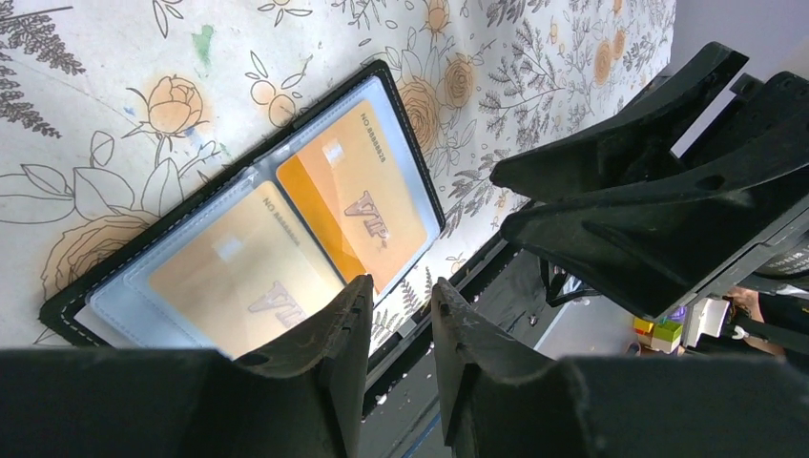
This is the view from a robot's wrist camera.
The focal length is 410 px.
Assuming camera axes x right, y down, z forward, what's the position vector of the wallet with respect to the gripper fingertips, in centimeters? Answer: (-3.4, -2.7, 2.3)
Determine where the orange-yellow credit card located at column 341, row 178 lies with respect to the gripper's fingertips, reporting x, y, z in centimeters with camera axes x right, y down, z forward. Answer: (-2.6, -4.2, 2.7)
